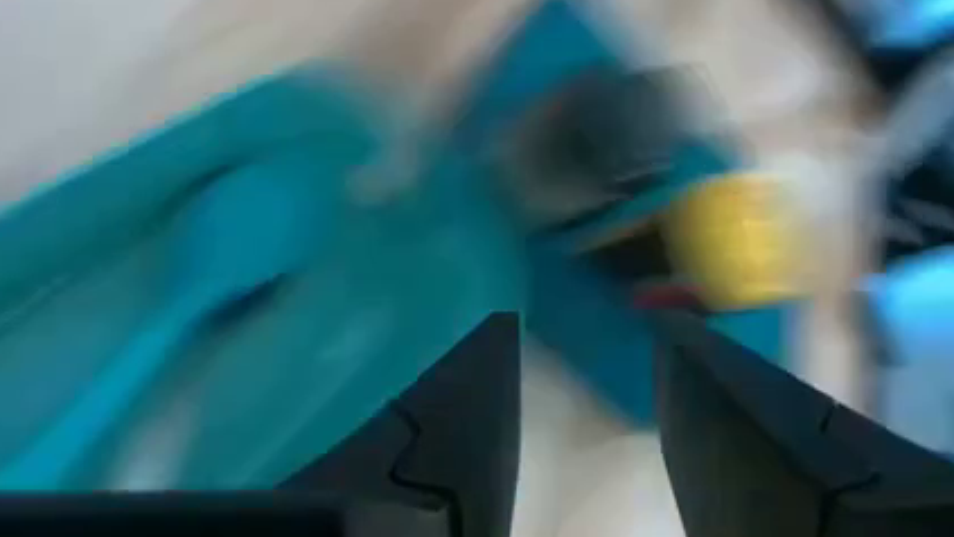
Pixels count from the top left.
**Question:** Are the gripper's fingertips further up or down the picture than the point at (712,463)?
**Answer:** up

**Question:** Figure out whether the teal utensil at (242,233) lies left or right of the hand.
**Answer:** left

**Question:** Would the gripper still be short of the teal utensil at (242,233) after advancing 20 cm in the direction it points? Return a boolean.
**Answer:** false

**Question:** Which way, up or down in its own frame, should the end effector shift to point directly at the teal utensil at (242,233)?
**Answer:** down

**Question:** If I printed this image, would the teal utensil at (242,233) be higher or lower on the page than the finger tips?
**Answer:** higher

